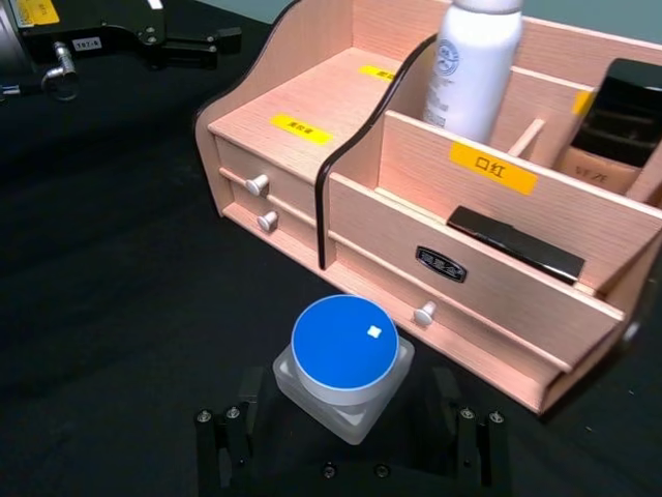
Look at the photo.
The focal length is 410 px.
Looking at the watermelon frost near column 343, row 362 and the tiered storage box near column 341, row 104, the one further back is the tiered storage box.
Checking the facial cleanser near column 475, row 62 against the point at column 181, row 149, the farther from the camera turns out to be the point at column 181, row 149.
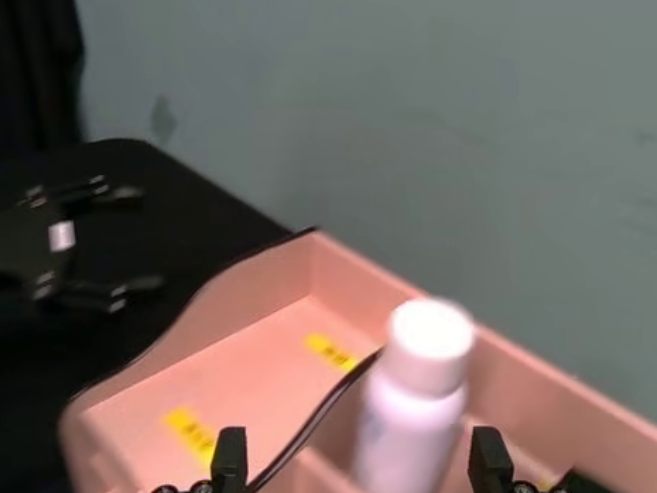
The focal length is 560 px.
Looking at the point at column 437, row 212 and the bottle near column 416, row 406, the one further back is the point at column 437, row 212.
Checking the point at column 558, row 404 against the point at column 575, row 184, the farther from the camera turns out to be the point at column 575, row 184.
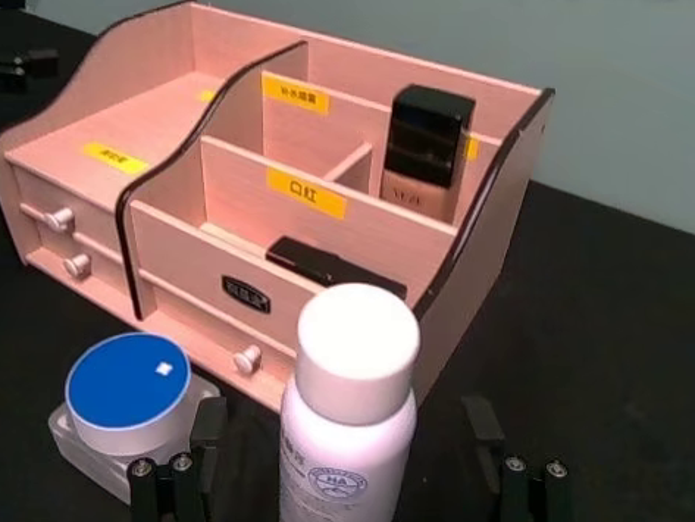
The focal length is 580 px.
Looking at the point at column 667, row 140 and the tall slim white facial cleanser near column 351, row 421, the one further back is the point at column 667, row 140.
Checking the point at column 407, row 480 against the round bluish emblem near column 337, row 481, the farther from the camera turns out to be the point at column 407, row 480.
